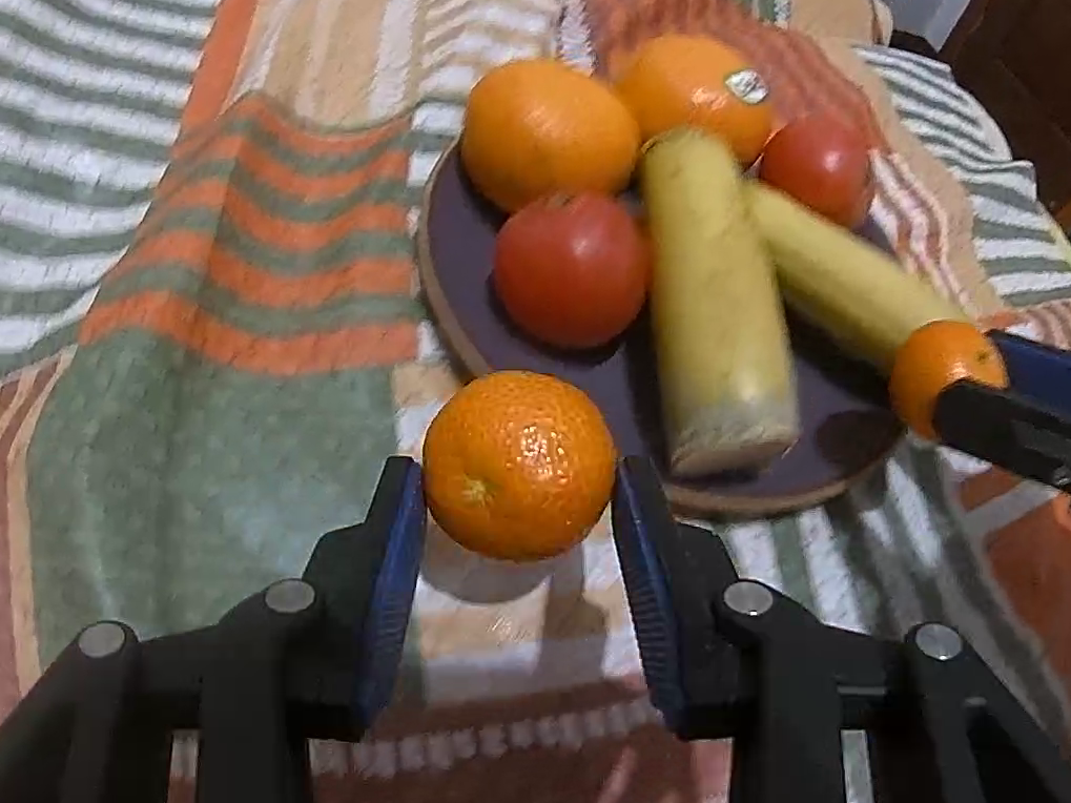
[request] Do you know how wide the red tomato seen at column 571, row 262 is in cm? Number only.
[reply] 4.4
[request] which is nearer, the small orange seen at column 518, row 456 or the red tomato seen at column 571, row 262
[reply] small orange
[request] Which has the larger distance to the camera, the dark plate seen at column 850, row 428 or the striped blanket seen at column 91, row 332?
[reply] dark plate
